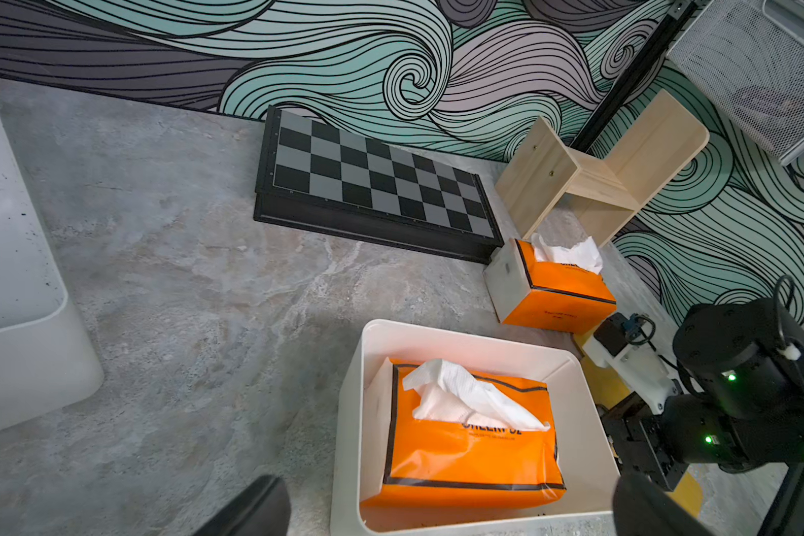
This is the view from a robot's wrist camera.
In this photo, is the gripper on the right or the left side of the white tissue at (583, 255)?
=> left
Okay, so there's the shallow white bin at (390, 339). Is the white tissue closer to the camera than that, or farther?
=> farther
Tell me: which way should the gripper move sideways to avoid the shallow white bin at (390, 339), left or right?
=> right
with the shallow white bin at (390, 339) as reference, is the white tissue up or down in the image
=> up
